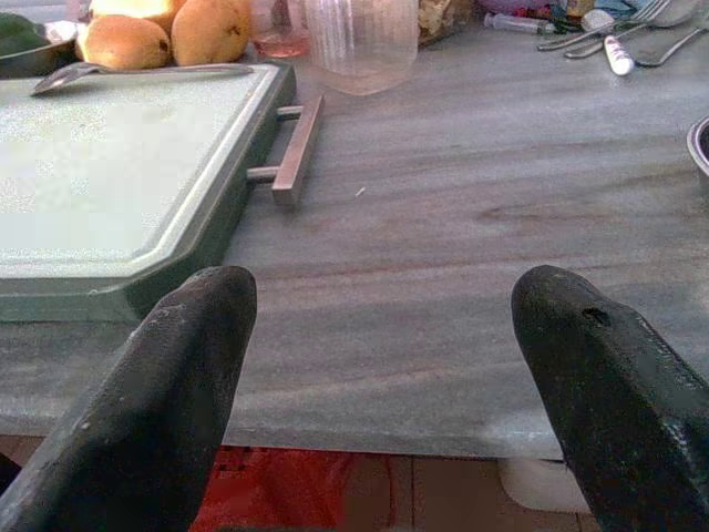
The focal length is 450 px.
Compute the depth of pixel (598,246) in camera coordinates. Answer in centimetres. Number only.
Answer:
19.5
Compared with pixel (443,390), is pixel (18,169) closer to the camera?
Answer:
no
What distance is pixel (532,61) from the camera at in centimetres? Number only.
Answer:
37.6
Between pixel (515,226) and pixel (502,96), which is further from where the shot was taken?
Answer:
pixel (502,96)
Estimate depth: pixel (635,439). Answer in centimetres. Number only.
Answer:
6.1
Measure the straight-line distance from pixel (502,96) to pixel (532,61). Answer in centimetres. Number only.
Answer:
8.0
